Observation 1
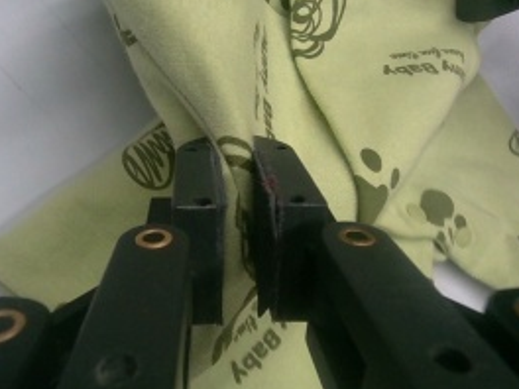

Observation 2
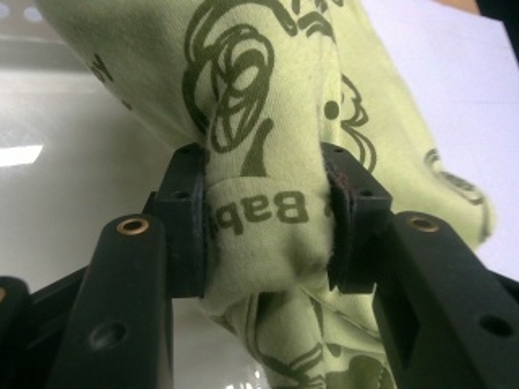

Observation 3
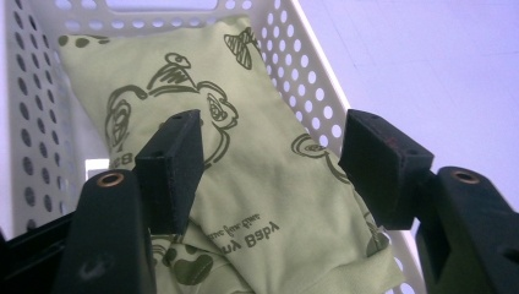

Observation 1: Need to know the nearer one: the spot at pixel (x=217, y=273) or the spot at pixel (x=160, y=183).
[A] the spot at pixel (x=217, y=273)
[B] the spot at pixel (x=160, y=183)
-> A
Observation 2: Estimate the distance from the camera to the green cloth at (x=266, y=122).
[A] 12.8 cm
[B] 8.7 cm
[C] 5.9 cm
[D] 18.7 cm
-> B
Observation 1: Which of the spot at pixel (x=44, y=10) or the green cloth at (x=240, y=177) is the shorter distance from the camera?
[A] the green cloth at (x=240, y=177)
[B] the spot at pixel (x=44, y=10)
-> A
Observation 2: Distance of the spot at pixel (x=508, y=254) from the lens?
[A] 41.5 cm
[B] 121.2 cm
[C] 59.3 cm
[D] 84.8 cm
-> A
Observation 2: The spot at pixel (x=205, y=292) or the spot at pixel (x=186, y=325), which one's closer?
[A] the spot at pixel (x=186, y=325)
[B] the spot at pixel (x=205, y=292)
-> B
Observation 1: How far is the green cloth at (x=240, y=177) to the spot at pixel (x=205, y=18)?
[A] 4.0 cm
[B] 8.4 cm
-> A
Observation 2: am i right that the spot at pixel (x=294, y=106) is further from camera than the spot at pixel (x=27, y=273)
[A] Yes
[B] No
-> B
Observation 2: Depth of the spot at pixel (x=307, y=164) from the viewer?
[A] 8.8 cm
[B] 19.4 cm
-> A
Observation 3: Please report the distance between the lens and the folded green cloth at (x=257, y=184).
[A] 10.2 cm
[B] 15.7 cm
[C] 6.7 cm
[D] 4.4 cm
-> B
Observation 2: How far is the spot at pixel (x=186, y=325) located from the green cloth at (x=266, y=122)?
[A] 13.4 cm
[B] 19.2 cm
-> A
